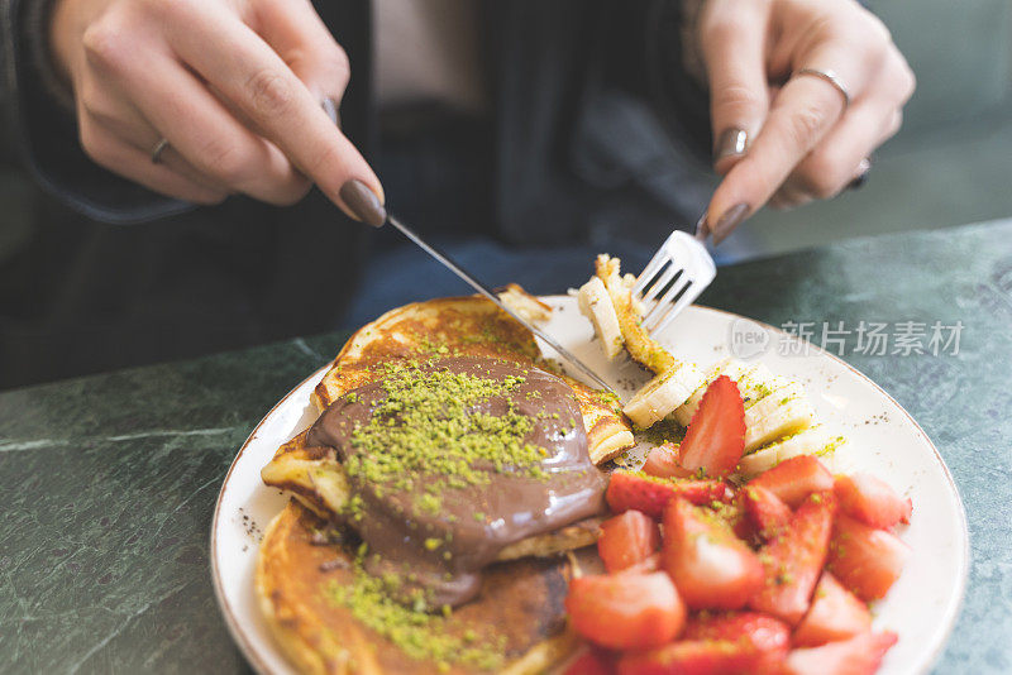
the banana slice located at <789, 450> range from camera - 34.2 cm
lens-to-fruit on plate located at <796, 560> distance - 29.7 cm
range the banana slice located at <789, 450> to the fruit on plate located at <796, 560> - 5.3 cm
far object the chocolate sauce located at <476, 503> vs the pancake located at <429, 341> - The pancake
